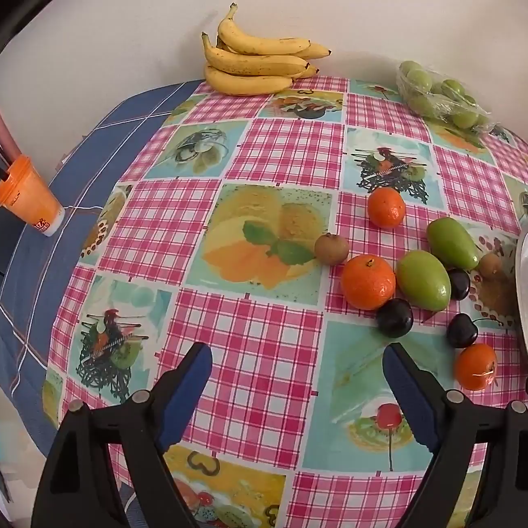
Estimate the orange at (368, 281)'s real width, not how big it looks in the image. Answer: Approx. 1.5 inches.
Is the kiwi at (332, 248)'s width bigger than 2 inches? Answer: No.
